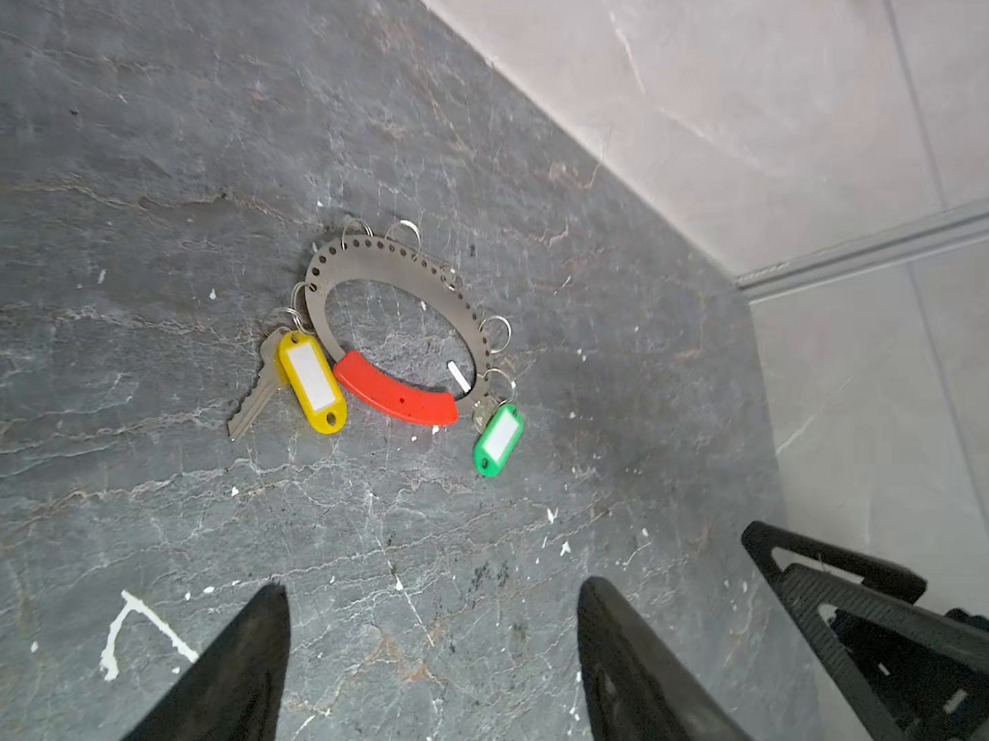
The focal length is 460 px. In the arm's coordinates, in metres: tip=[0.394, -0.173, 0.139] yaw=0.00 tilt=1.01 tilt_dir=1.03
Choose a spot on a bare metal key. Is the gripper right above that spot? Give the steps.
Bare metal key: at (256, 401)
Spot straight below the gripper: (235, 576)
Error right in the picture ≈ -0.001 m
Error up in the picture ≈ 0.066 m
Picture right, in the arm's axes = (cos(yaw), sin(yaw)) = (cos(0.00), sin(0.00)) = (1.000, 0.000)
Picture up, in the arm's axes = (-sin(yaw), cos(yaw)) = (0.000, 1.000)
Move = error right * picture right + error up * picture up = -0.001 * (1.000, 0.000) + 0.066 * (0.000, 1.000) = (-0.001, 0.066) m
New position = tip + move = (0.394, -0.173) + (-0.001, 0.066) = (0.393, -0.107) m
Length of the move = sqrt((-0.001)^2 + 0.066^2) = 0.066 m
Lined up (within 0.02 m)? 0.066 >= 0.02, so no
